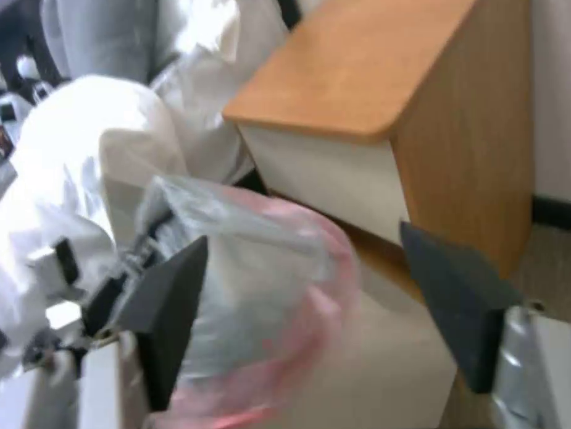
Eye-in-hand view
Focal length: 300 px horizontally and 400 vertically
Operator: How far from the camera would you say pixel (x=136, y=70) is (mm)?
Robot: It's about 652 mm away.
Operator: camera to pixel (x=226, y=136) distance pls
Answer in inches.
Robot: The depth is 26.6 in.
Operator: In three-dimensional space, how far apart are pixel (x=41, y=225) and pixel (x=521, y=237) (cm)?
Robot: Somewhere around 88.2 cm.
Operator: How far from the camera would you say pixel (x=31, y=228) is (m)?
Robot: I'd estimate 0.490 m.
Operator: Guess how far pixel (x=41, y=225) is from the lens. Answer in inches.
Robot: Somewhere near 19.4 in.
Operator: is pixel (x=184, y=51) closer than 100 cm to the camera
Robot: Yes.
